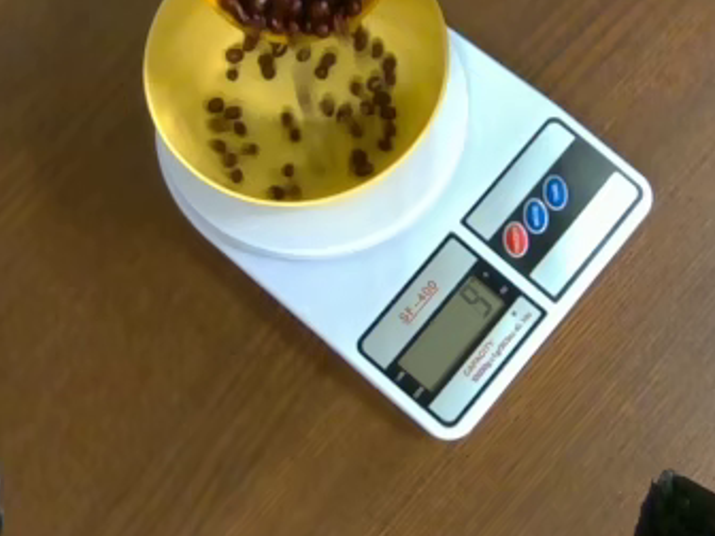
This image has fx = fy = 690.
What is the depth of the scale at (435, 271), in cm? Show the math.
Actual span ≈ 15.1 cm
Edge pixels: (291, 311), (503, 69)
Span in pixels = sqrt((503 - 291)^2 + (311 - 69)^2) = 322 px
Distance = focal length * actual span / span in pixels = 690 * 15.1 / 322 = 32.4 cm
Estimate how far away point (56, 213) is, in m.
0.352
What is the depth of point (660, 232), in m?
0.327
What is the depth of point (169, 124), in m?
0.275
